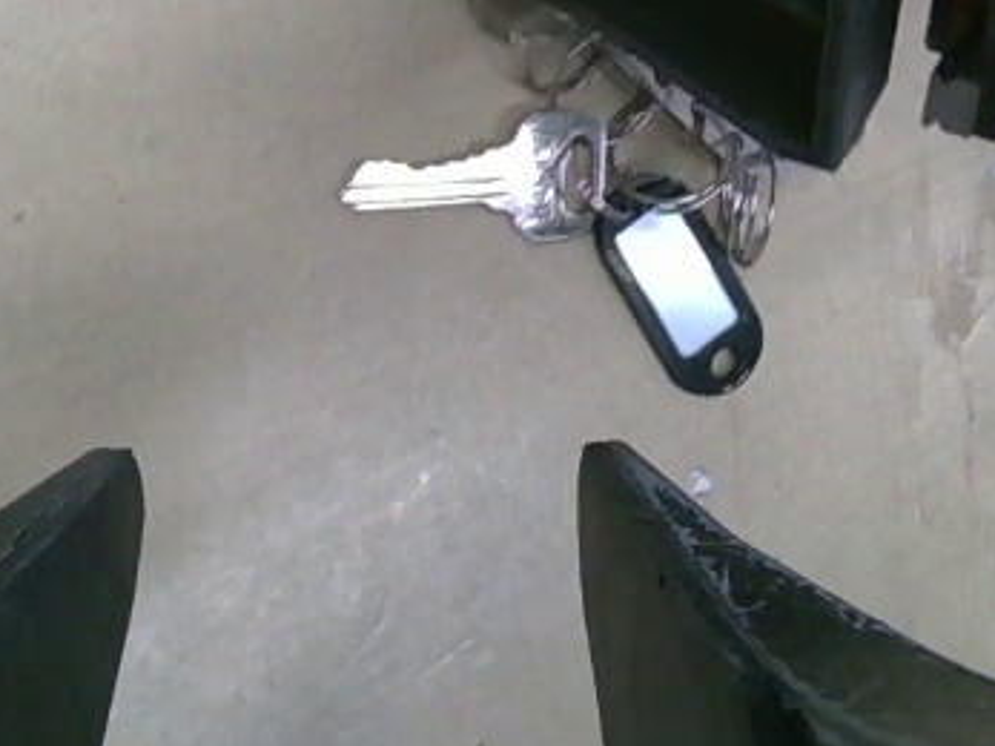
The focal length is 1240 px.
If you cut out the black tag at pixel [672, 271] and the small silver key at pixel [511, 179] and pasted them in a row keeping their left-to-right order, which would be leftmost, the black tag at pixel [672, 271] or the small silver key at pixel [511, 179]?
Answer: The small silver key.
Which of the black tag at pixel [672, 271] or the small silver key at pixel [511, 179] would a right-to-left scan of the image pass over second?
Answer: The small silver key.
